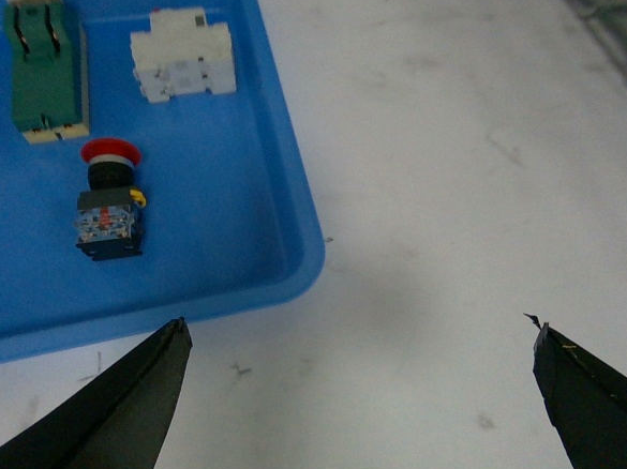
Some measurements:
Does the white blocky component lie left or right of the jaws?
left
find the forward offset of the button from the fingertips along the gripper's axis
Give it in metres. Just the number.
0.166
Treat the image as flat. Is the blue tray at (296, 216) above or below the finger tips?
above
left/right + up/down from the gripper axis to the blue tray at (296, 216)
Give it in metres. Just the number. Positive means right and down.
(-0.022, 0.061)
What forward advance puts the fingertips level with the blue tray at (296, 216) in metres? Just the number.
0.170
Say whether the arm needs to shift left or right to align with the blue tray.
left
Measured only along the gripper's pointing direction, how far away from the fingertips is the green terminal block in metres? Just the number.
0.255
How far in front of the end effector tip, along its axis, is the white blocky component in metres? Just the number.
0.270
